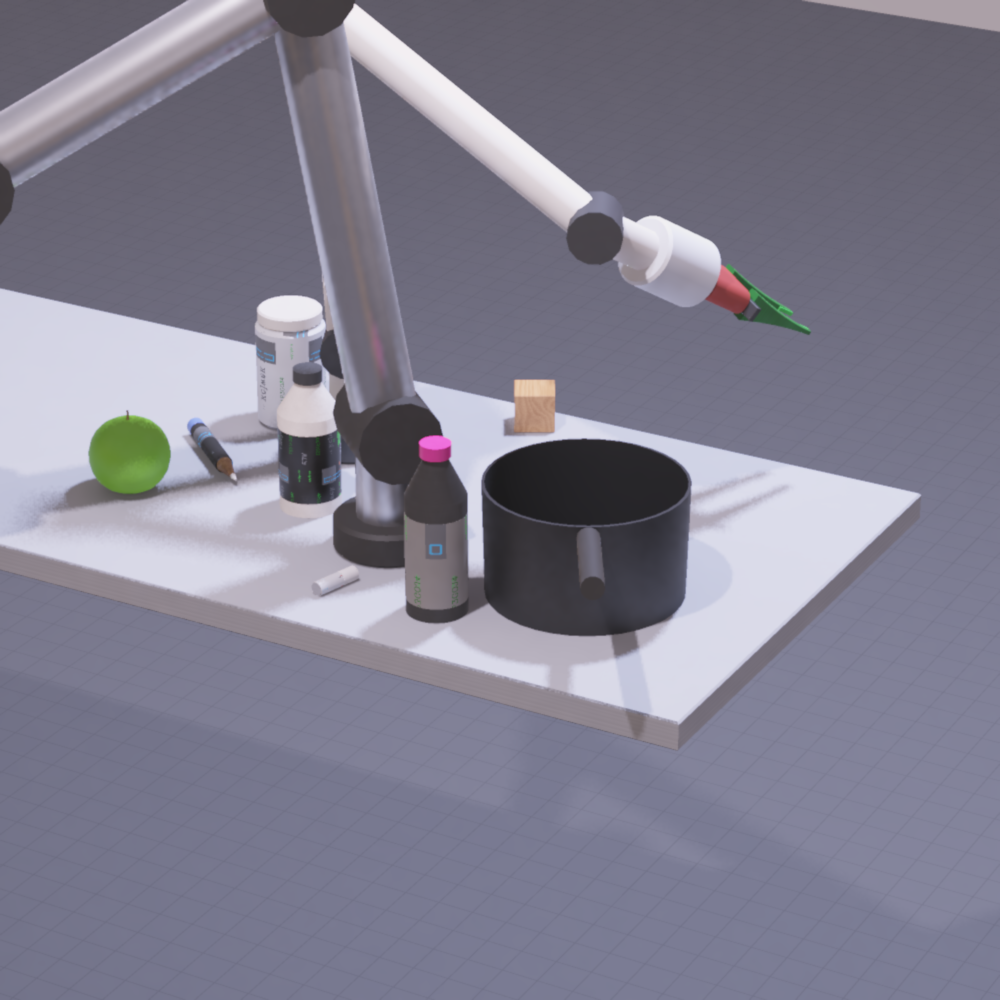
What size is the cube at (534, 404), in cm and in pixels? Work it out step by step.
True size: about 5.6 cm
Edge pixels: (534, 380), (534, 432)
Size in pixels = 432 - 380 = 52 px
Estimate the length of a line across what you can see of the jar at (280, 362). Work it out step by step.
True size: about 6.8 cm
Edge pixels: (256, 363), (320, 361)
Size in pixels = sqrt((320 - 256)^2 + (363 - 361)^2) = 64 px
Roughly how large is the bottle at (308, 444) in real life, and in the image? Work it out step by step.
True size: about 15.8 cm
Edge pixels: (307, 362), (310, 517)
Size in pixels = sqrt((310 - 307)^2 + (517 - 362)^2) = 155 px
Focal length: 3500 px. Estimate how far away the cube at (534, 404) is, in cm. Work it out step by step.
Distance = focal length * true size / size in pixels = 3500 * 5.6 / 52 = 376.9 cm
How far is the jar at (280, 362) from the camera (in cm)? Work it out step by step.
Distance = focal length * true size / size in pixels = 3500 * 6.8 / 64 = 371.9 cm
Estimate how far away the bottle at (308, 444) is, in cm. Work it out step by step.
Distance = focal length * true size / size in pixels = 3500 * 15.8 / 155 = 356.8 cm
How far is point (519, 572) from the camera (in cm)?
326.8
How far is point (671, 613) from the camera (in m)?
3.310
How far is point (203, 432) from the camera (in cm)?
365.0
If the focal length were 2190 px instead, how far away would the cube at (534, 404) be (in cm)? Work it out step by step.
Distance = focal length * true size / size in pixels = 2190 * 5.6 / 52 = 235.8 cm
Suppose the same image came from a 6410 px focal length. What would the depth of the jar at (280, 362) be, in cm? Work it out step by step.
Distance = focal length * true size / size in pixels = 6410 * 6.8 / 64 = 681.1 cm
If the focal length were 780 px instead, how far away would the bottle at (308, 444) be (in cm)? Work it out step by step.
Distance = focal length * true size / size in pixels = 780 * 15.8 / 155 = 79.5 cm
